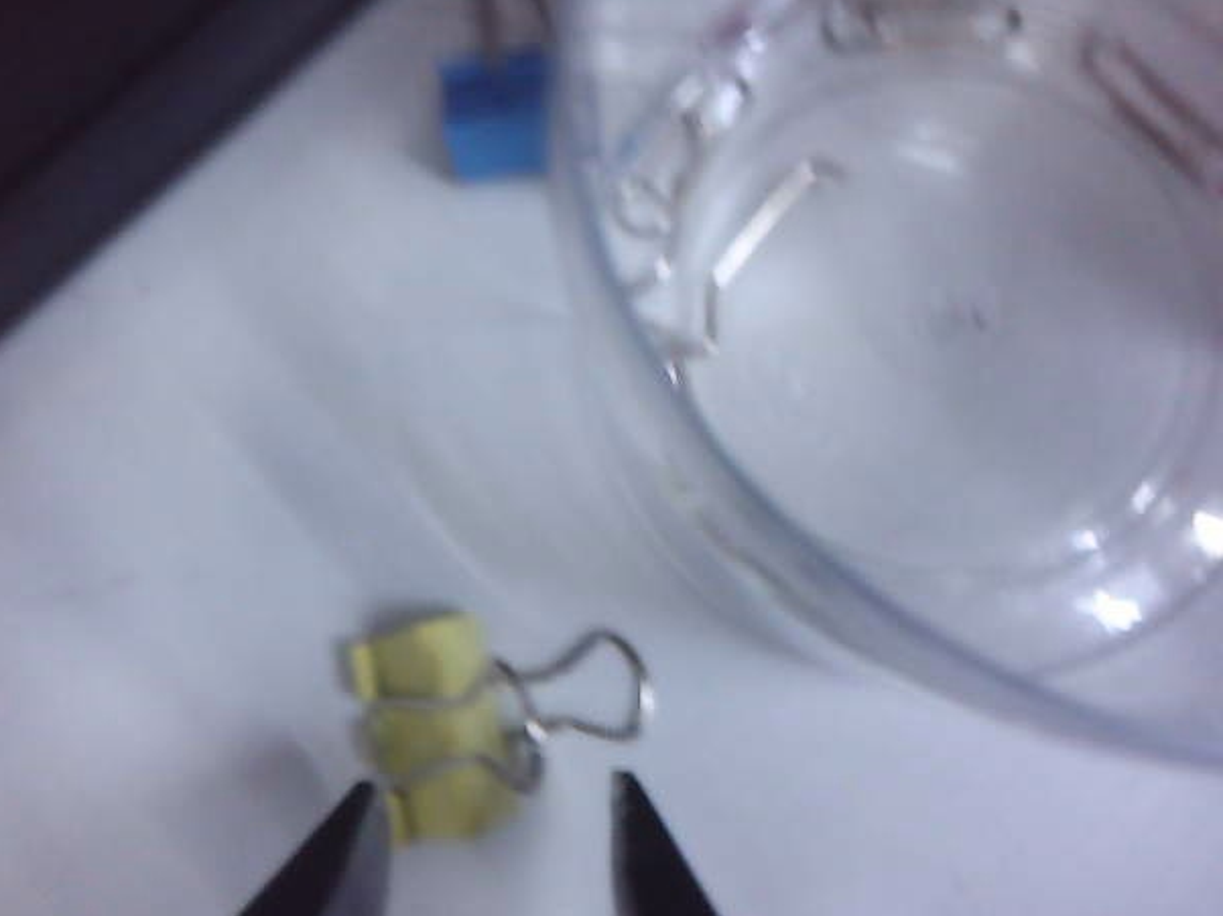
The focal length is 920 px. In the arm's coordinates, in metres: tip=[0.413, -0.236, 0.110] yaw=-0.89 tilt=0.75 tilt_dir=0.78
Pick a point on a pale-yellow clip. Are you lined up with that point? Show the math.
Pale-yellow clip: at (435, 730)
Spot straight below the gripper: (539, 771)
Gap right in the picture: about -0.013 m
Gap up in the picture: about 0.006 m
Picture right, in the arm's axes = (cos(yaw), sin(yaw)) = (cos(-0.89), sin(-0.89)) = (0.629, -0.777)
Picture up, in the arm's axes = (-sin(yaw), cos(yaw)) = (0.777, 0.629)
Move = gap right * picture right + gap up * picture up = -0.013 * (0.629, -0.777) + 0.006 * (0.777, 0.629) = (-0.004, 0.014) m
New position = tip + move = (0.413, -0.236) + (-0.004, 0.014) = (0.409, -0.222) m
Length of the move = sqrt((-0.004)^2 + 0.014^2) = 0.015 m
Lined up (within 0.02 m)? 0.015 < 0.02, so yes
